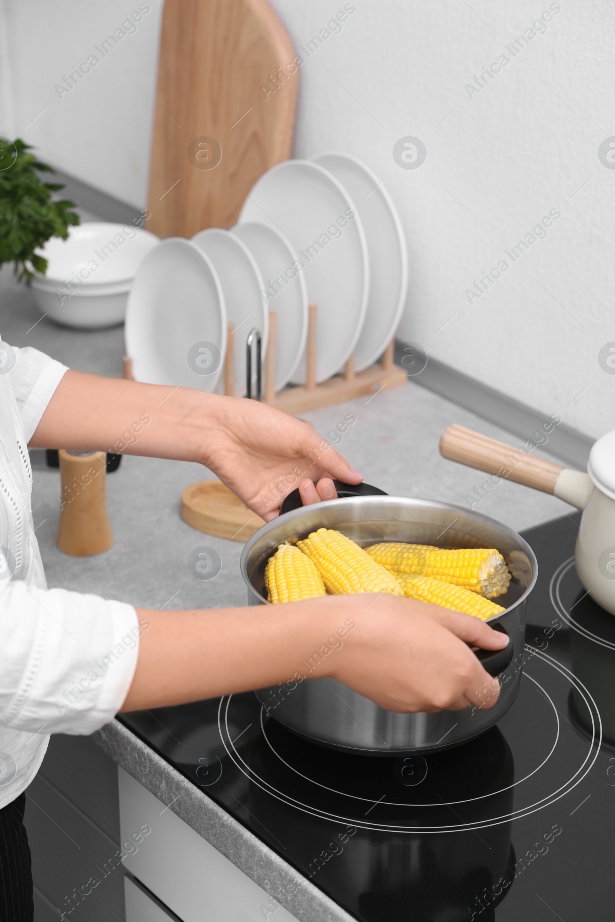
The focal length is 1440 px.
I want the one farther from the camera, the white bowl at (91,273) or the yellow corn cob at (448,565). It's the white bowl.
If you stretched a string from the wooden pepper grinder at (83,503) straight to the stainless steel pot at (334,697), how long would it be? Best guess: 1.3 feet.
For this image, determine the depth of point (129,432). Roughly 3.7 feet from the viewpoint.
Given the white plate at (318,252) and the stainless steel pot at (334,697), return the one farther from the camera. the white plate
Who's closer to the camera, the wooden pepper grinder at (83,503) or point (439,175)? The wooden pepper grinder at (83,503), it seems.
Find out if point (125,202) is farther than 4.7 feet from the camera yes
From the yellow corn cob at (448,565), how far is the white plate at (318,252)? Estimated: 2.1 feet.
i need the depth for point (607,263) Looks like 4.6 feet.
